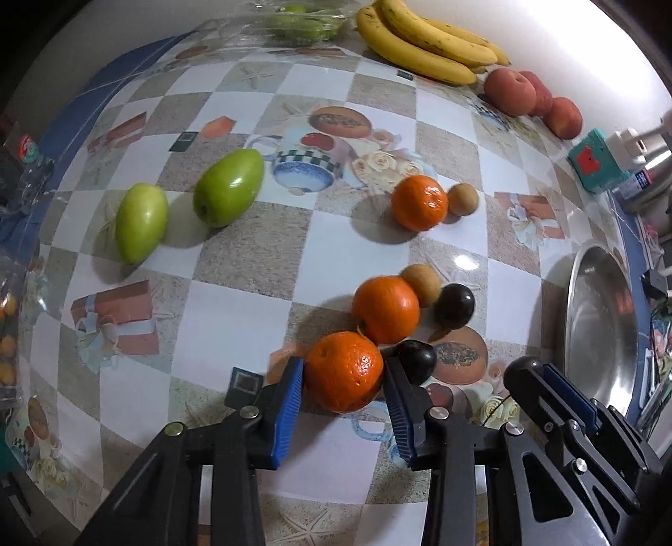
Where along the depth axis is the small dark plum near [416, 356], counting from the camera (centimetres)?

13.0 centimetres

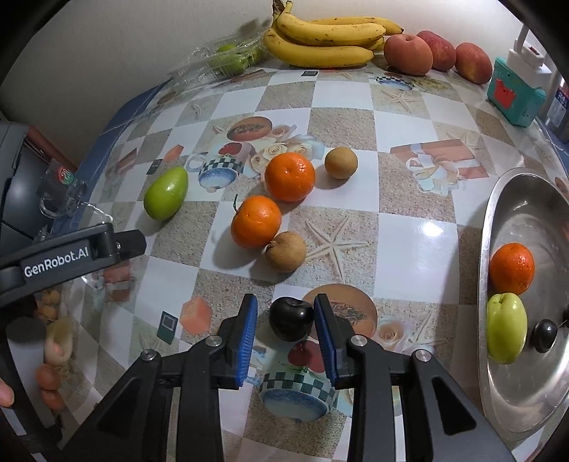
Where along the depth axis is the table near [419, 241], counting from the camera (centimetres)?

13.3 centimetres

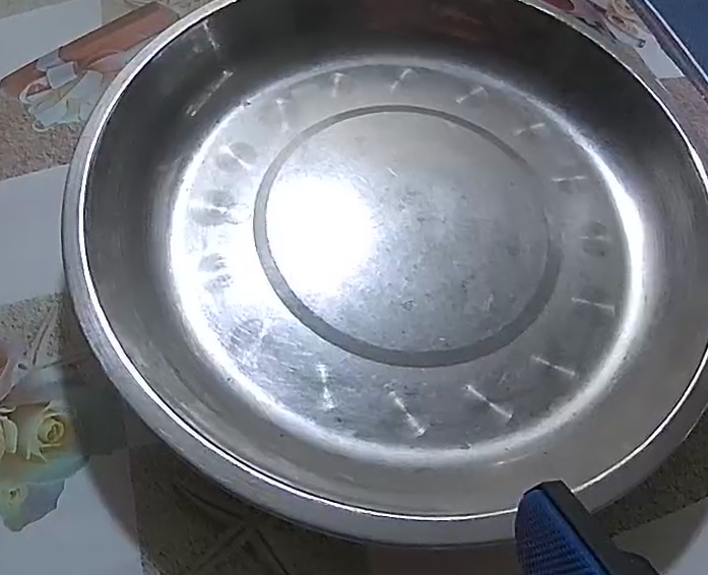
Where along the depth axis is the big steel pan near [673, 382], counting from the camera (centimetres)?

17.8 centimetres

